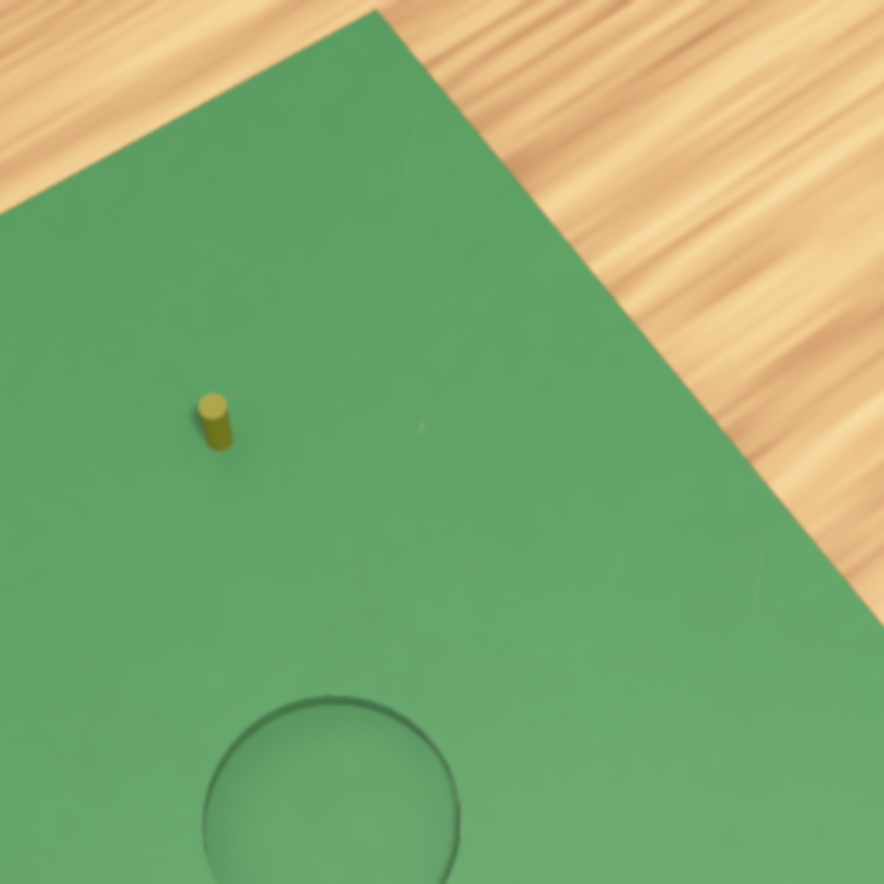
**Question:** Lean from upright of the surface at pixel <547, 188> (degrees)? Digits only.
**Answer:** 90

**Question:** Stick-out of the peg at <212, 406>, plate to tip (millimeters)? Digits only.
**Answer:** 13

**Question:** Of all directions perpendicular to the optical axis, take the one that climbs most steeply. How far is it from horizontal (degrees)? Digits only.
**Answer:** 25

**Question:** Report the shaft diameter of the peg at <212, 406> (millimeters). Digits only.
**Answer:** 5

